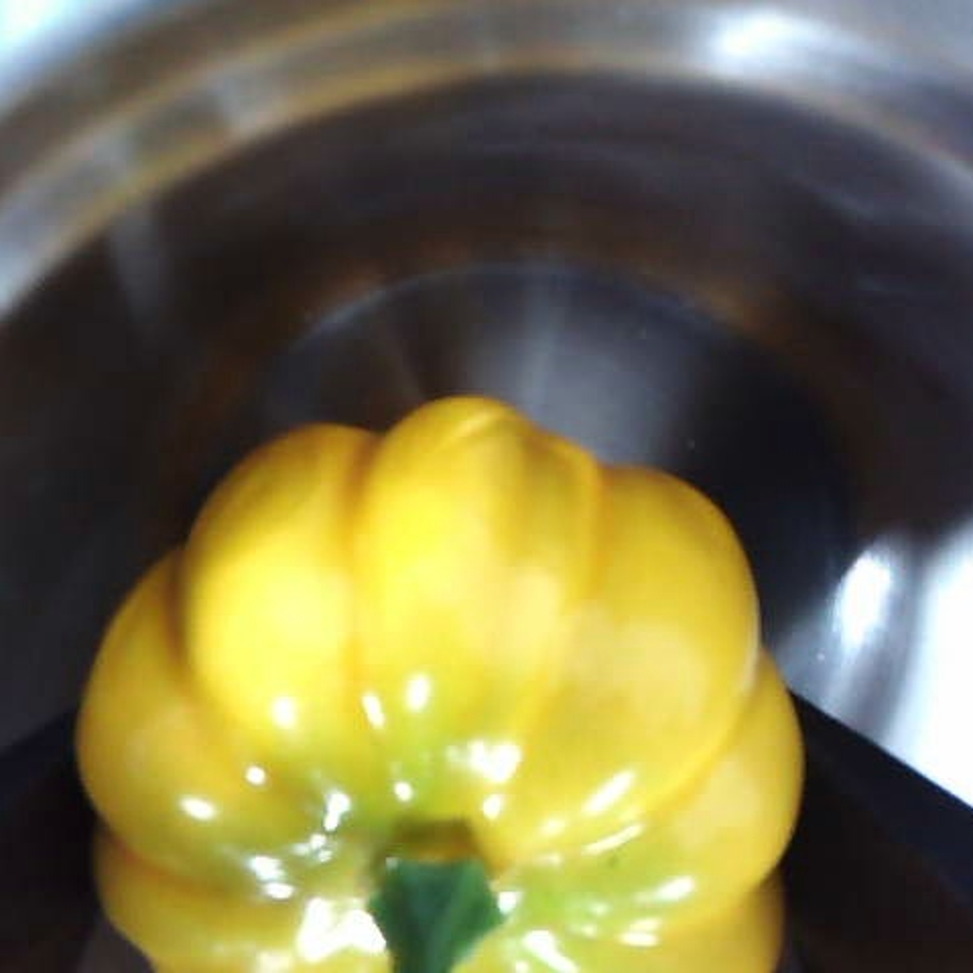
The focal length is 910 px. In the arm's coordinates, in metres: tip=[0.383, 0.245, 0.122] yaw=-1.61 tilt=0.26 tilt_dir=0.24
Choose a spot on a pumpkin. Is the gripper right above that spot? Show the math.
Pumpkin: at (441, 687)
Spot straight below the gripper: (442, 702)
Offset right in the picture ≈ 0.003 m
Offset up in the picture ≈ 0.018 m
Picture right, in the arm's axes = (cos(yaw), sin(yaw)) = (cos(-1.61), sin(-1.61)) = (-0.039, -0.999)
Picture up, in the arm's axes = (-sin(yaw), cos(yaw)) = (0.999, -0.039)
Move = offset right × picture right + offset up × picture up = 0.003 × (-0.039, -0.999) + 0.018 × (0.999, -0.039) = (0.018, -0.004) m
Target = tip + move = (0.383, 0.245) + (0.018, -0.004) = (0.401, 0.241) m
Distance to move = √(0.018² + (-0.004)²) = 0.018 m
Lined up (within 0.02 m)? 0.018 < 0.02, so yes
